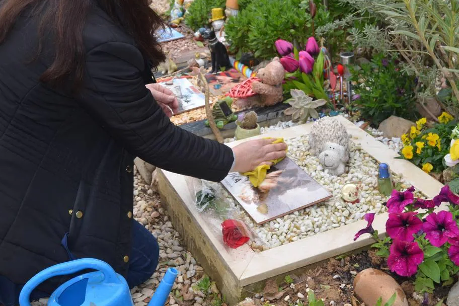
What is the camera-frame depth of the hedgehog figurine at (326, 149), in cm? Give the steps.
Edge pixels: (329, 116), (329, 174)
True size parallel to the image plane ≈ 27.1 cm
Apparent size = 174 - 116 = 58 px
Focal length ≈ 580 px
Distance from the camera = focal length · true size / apparent size = 580 · 27.1 / 58 = 271.0 cm
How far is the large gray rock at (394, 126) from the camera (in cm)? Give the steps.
Edge pixels: (379, 125), (413, 125)
True size parallel to the image plane ≈ 18.9 cm
Apparent size = 413 - 379 = 34 px
Distance from the camera = focal length · true size / apparent size = 580 · 18.9 / 34 = 322.4 cm
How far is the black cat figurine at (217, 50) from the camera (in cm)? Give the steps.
Edge pixels: (209, 28), (222, 71)
True size parallel to the image plane ≈ 33.0 cm
Apparent size = √((222 - 209)² + (71 - 28)²) = 45 px
Distance from the camera = focal length · true size / apparent size = 580 · 33.0 / 45 = 425.3 cm
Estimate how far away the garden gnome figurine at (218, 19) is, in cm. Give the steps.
Edge pixels: (217, 7), (217, 32)
True size parallel to the image plane ≈ 20.5 cm
Apparent size = 32 - 7 = 25 px
Distance from the camera = focal length · true size / apparent size = 580 · 20.5 / 25 = 475.6 cm
